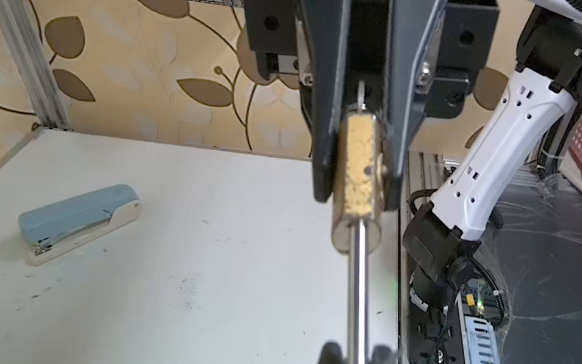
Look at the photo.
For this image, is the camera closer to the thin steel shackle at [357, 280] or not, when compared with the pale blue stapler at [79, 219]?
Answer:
yes
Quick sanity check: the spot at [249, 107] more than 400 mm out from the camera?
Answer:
yes
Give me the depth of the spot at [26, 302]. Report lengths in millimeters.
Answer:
620 mm
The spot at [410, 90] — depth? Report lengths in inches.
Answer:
4.3 in
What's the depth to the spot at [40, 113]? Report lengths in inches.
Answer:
36.1 in
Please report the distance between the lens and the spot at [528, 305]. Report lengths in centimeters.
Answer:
55.8 cm
